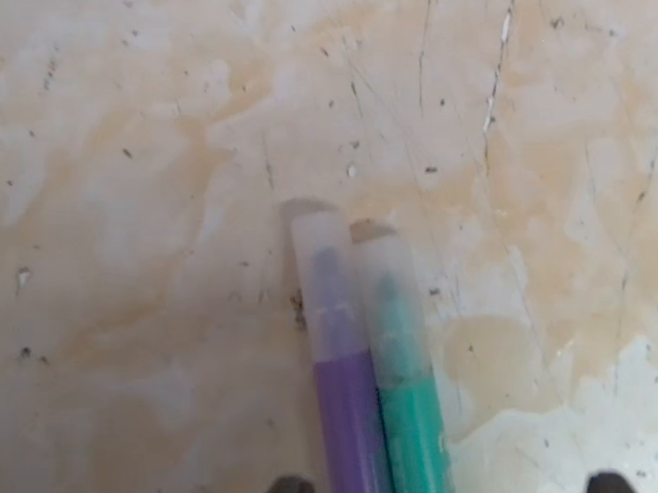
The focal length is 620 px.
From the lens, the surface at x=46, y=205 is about 187 mm away.
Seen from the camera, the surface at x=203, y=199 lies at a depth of 183 mm.
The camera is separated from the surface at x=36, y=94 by 189 mm.
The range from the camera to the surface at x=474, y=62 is 179 mm.
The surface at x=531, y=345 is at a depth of 172 mm.
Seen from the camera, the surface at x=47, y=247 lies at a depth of 186 mm.
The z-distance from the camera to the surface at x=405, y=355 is 165 mm.
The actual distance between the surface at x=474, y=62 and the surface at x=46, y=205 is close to 125 mm.
